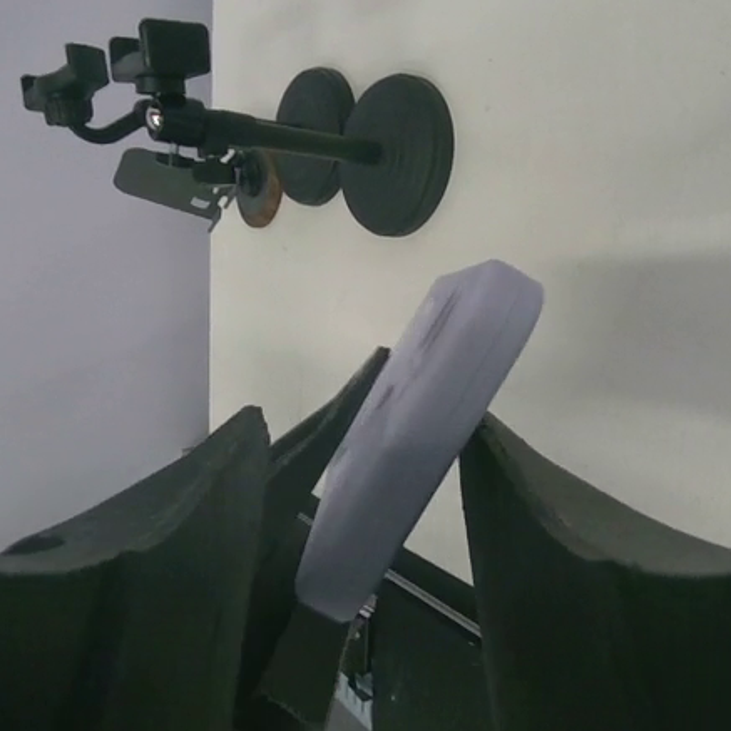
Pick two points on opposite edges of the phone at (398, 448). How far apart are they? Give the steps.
Actual size ≈ 7.3 cm
Edges: (305, 605), (508, 264)
Apparent size = √((508 − 305)² + (605 − 264)²) = 397 px
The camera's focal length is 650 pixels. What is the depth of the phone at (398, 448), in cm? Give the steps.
Depth = focal length × actual size / apparent size = 650 × 7.3 / 397 = 12.0 cm
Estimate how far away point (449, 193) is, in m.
0.428
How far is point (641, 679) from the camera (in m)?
0.057
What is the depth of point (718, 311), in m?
0.290
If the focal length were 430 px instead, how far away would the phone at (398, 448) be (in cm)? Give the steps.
Depth = focal length × actual size / apparent size = 430 × 7.3 / 397 = 7.9 cm
